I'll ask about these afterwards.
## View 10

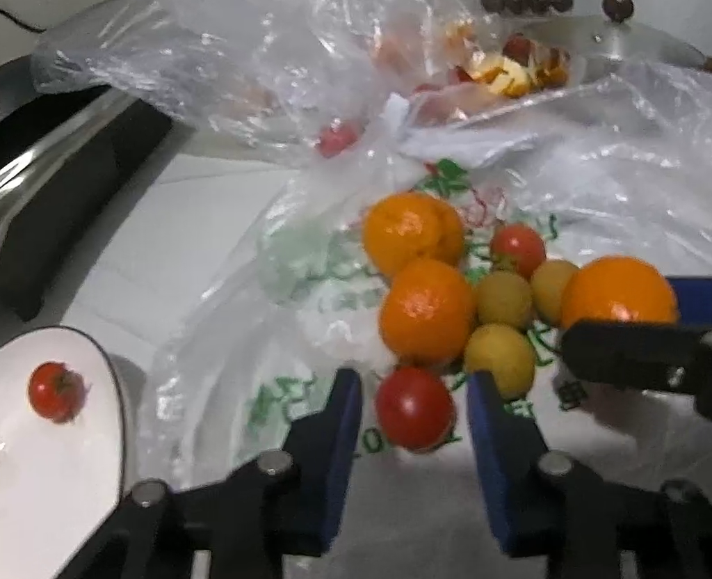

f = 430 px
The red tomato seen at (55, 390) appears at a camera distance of sixteen centimetres.
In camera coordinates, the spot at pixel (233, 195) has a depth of thirty centimetres.
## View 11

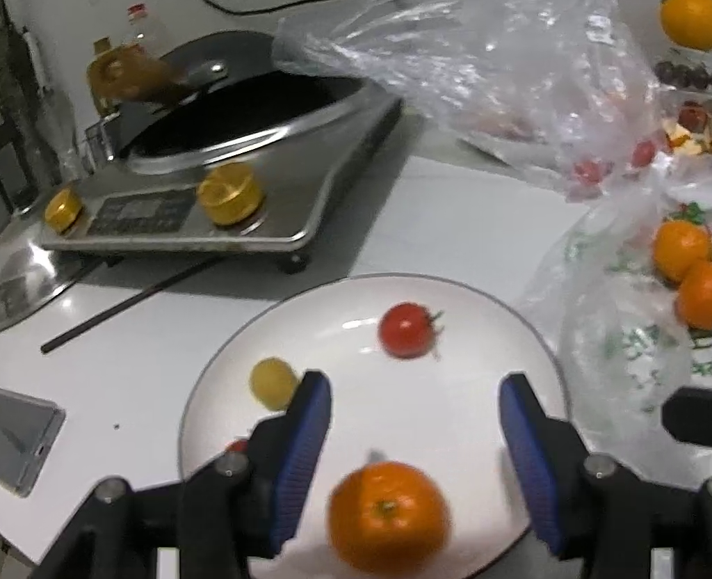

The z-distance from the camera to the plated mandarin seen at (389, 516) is twelve centimetres.
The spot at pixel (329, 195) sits twenty-six centimetres from the camera.
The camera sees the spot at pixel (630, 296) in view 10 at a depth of eleven centimetres.
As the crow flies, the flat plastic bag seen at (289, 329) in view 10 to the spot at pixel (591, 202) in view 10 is sixteen centimetres.
